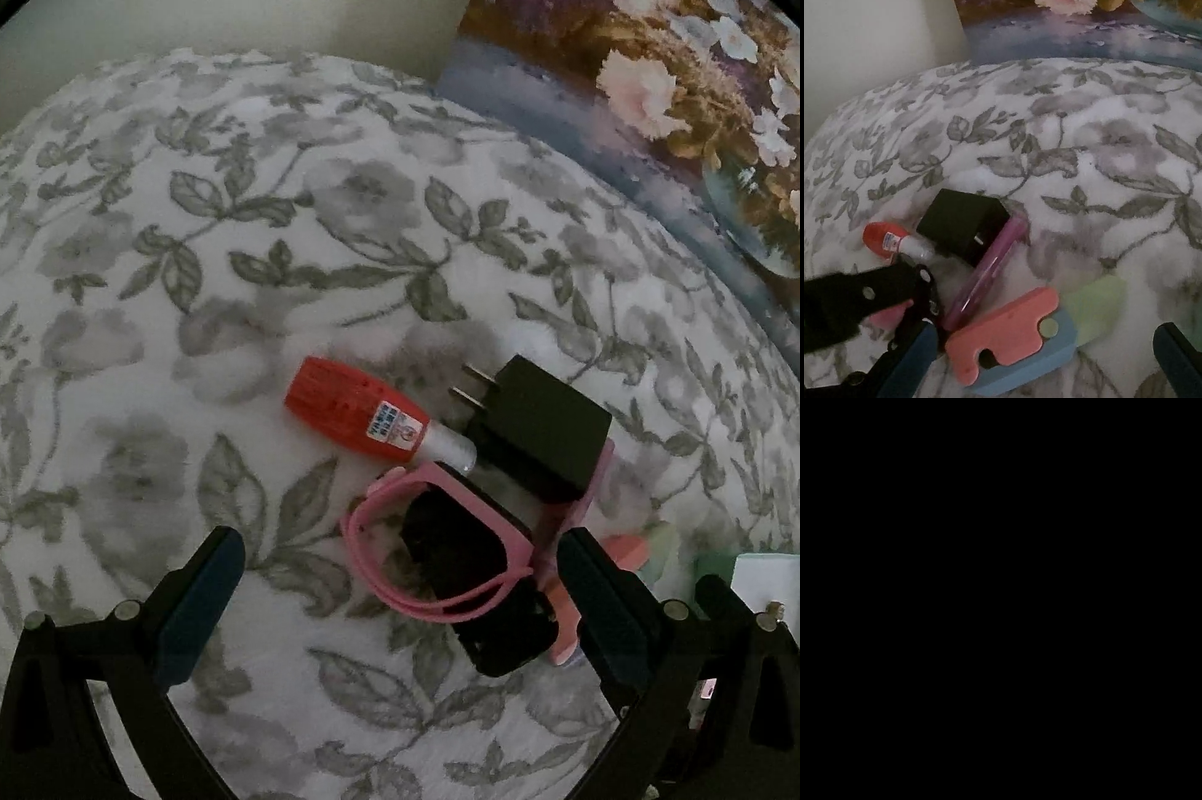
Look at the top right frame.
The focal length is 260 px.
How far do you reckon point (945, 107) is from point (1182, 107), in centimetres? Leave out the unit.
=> 26.1
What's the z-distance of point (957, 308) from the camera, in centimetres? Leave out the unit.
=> 13.9
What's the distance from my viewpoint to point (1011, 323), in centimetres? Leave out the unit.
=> 12.1
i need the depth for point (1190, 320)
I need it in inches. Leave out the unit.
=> 4.1
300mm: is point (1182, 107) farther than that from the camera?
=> no
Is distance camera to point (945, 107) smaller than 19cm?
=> no
